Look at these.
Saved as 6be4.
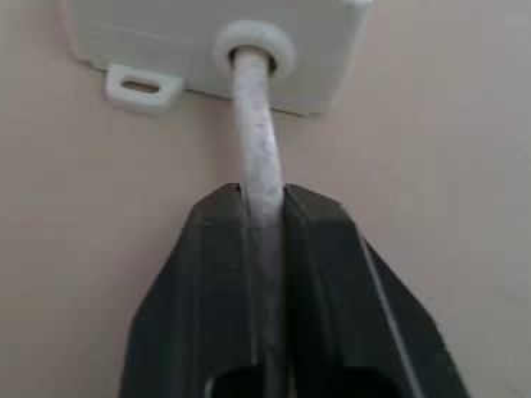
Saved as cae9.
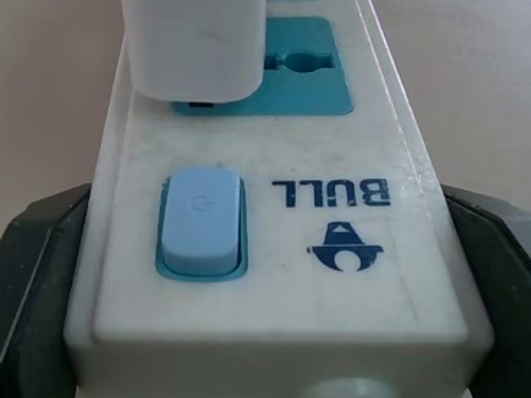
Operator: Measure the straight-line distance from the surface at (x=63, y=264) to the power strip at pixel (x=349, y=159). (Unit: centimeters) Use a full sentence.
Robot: A string stretched from the surface at (x=63, y=264) to the power strip at pixel (x=349, y=159) would measure 4.9 cm.
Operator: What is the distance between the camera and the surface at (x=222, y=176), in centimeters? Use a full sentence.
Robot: The distance between the camera and the surface at (x=222, y=176) comes out to 8.8 cm.
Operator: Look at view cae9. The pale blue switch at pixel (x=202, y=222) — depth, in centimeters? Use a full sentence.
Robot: Relative to the camera, the pale blue switch at pixel (x=202, y=222) sits at a depth of 8.2 cm.
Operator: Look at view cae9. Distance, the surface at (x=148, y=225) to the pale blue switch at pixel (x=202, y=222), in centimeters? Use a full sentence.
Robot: As the crow flies, the surface at (x=148, y=225) to the pale blue switch at pixel (x=202, y=222) is 0.9 cm.
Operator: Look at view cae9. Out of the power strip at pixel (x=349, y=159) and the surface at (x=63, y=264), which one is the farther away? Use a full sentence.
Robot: Between the power strip at pixel (x=349, y=159) and the surface at (x=63, y=264), the greater distance from the camera belongs to the power strip at pixel (x=349, y=159).
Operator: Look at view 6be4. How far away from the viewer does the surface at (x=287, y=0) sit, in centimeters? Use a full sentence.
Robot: Along the camera's viewing axis, the surface at (x=287, y=0) is 9.8 cm out.
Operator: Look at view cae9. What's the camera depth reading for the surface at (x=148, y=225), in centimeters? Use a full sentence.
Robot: The surface at (x=148, y=225) lies at roughly 8.5 cm from the camera.
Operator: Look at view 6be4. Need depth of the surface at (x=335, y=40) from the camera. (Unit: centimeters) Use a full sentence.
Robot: The surface at (x=335, y=40) lies at roughly 10.3 cm from the camera.
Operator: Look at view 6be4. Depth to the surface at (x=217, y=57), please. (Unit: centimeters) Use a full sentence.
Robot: Along the camera's viewing axis, the surface at (x=217, y=57) is 10.8 cm out.
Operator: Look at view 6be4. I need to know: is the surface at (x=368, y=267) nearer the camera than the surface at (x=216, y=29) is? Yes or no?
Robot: yes
